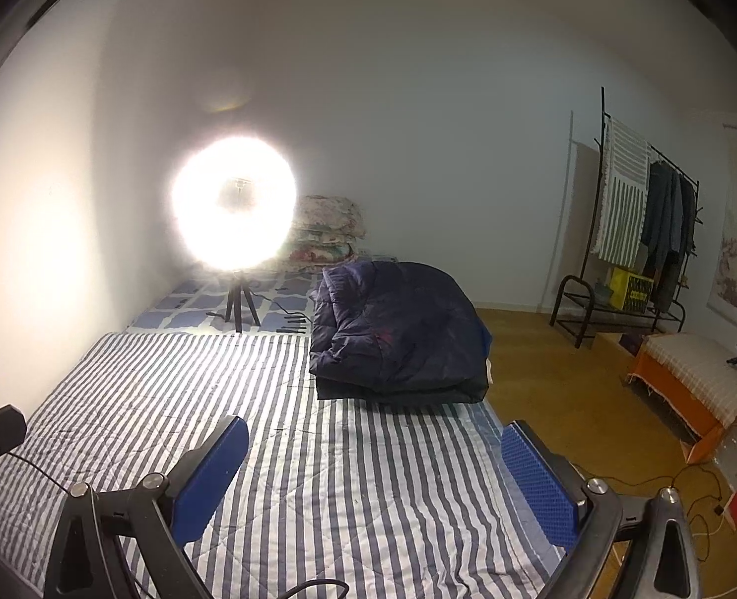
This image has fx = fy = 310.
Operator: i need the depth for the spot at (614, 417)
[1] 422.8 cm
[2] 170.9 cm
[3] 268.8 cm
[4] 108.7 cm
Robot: [4]
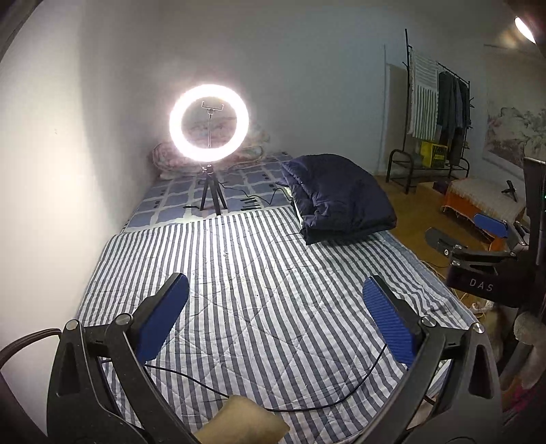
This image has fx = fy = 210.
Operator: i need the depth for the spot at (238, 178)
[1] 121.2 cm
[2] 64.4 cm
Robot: [1]
